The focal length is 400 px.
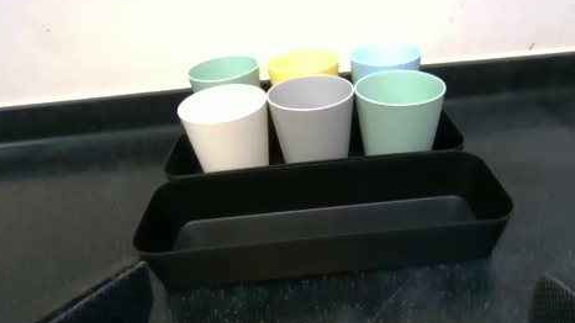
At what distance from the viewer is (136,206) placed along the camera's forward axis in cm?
39.3

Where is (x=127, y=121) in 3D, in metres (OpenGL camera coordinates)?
(-0.199, 0.050, -0.520)

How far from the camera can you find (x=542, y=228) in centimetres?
29.7

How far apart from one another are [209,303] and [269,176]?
0.353 feet

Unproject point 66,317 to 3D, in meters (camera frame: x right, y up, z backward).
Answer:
(-0.043, -0.031, -0.081)

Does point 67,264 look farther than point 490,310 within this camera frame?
Yes

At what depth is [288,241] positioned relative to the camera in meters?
0.258

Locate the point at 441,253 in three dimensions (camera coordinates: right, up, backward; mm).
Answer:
(107, -64, -270)

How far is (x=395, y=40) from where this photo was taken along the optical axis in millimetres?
467

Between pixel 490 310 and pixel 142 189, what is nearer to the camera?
pixel 490 310

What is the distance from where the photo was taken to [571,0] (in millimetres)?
437

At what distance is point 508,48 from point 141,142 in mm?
462

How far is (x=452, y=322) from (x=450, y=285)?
0.030 meters

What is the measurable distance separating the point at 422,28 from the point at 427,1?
30 millimetres

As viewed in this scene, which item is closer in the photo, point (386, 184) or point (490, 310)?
point (490, 310)

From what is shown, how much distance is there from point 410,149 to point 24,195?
394mm

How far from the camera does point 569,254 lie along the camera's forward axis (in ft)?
0.891

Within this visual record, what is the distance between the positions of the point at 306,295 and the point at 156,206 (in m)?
0.137

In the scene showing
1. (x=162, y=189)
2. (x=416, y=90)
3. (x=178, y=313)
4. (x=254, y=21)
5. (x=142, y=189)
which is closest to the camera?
(x=178, y=313)

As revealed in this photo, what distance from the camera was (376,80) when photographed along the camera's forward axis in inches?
14.56

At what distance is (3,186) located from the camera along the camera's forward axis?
0.456 m

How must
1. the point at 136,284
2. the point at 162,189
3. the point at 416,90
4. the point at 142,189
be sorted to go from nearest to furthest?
the point at 136,284
the point at 162,189
the point at 416,90
the point at 142,189

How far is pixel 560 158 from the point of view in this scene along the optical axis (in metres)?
0.371
